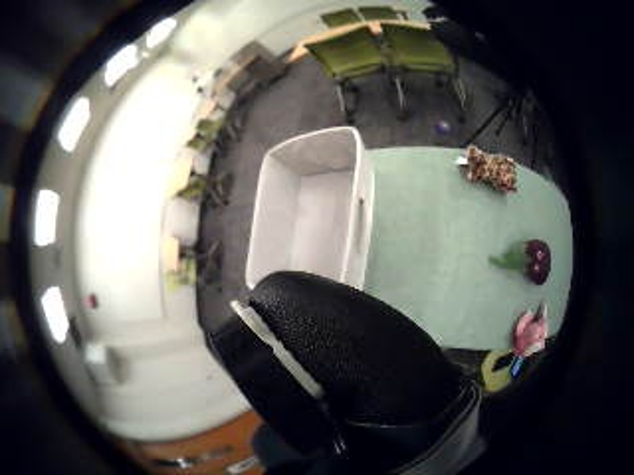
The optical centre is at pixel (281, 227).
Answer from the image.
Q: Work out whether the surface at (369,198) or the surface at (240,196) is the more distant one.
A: surface at (240,196)
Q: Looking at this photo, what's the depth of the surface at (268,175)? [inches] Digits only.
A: 16.0
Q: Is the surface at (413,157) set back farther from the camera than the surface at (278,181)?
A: No
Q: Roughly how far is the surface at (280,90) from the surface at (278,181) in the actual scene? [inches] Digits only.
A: 101.6
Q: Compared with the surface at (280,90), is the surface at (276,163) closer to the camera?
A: Yes
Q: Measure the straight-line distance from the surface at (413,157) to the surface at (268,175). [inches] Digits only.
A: 14.8
